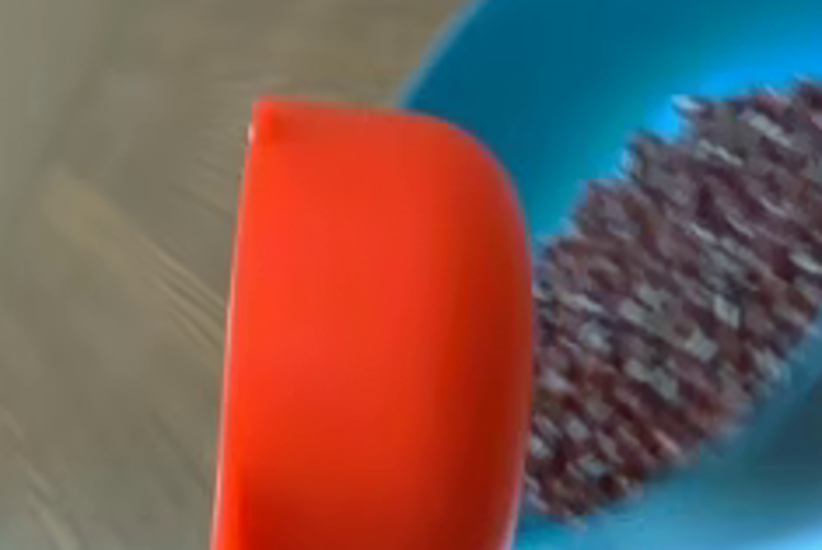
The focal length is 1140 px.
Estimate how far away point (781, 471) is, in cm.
19.6
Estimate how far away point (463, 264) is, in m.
0.106
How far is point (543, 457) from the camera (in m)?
0.282
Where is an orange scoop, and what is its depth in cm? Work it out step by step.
Location: (379, 289)
Opposite edges: (218, 488), (511, 513)
Size in pixels = sqrt((511 - 218)**2 + (513 - 488)**2) = 294 px
Physical size ~ 2.8 cm
Depth = focal length * physical size / size in pixels = 1140 * 2.8 / 294 = 10.9 cm
